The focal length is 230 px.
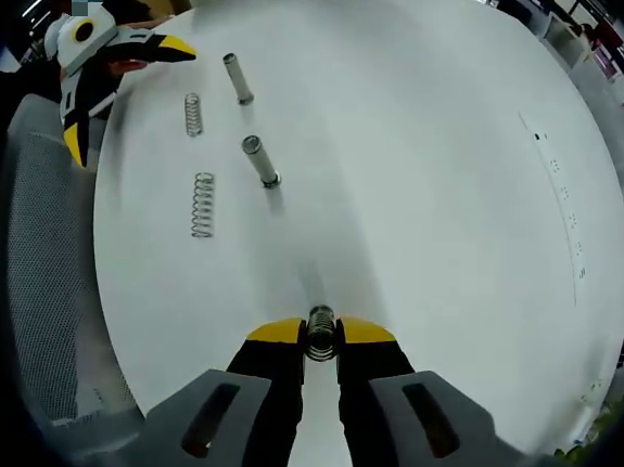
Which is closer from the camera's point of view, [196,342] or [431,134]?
[196,342]

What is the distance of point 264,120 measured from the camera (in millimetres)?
184

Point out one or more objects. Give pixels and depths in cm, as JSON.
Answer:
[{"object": "held spring", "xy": [321, 331], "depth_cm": 10.9}]

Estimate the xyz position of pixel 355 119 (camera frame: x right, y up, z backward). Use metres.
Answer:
(0.038, 0.100, -0.182)

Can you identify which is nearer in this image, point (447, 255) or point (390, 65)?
point (447, 255)

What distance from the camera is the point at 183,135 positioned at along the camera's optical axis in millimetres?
185

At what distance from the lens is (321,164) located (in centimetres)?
17.6

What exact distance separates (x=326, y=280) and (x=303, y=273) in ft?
0.055

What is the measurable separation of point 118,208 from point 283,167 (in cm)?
18.3

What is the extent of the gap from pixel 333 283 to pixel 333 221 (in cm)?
4.5

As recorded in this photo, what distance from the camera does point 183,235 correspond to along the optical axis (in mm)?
169

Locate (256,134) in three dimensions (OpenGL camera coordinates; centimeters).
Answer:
(-4.8, 8.5, -18.2)

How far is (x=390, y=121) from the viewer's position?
0.594ft

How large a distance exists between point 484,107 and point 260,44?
28.6 cm

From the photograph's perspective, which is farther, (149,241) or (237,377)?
(149,241)

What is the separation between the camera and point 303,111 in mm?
185

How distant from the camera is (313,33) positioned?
208mm

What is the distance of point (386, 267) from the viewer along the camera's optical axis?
16.1 cm
